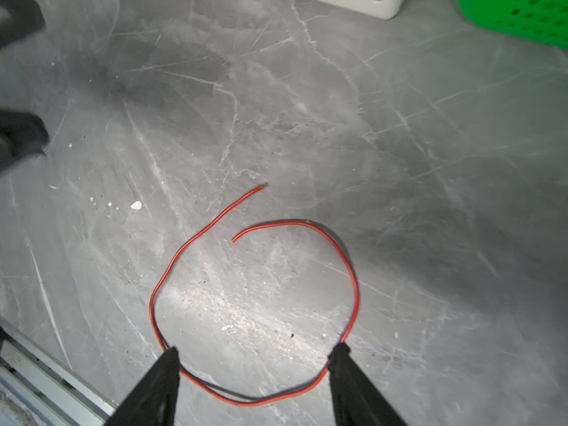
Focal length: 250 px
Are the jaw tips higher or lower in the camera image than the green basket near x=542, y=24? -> The jaw tips are lower in the camera image.
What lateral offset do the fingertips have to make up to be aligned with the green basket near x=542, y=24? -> That's 0.172 metres right.
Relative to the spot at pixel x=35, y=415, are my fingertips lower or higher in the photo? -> In the photo, the fingertips appear higher than the spot at pixel x=35, y=415.
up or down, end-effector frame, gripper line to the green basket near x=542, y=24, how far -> 0.118 metres up in the wrist view.
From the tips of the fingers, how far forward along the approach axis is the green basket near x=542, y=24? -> Roughly 0.118 metres.
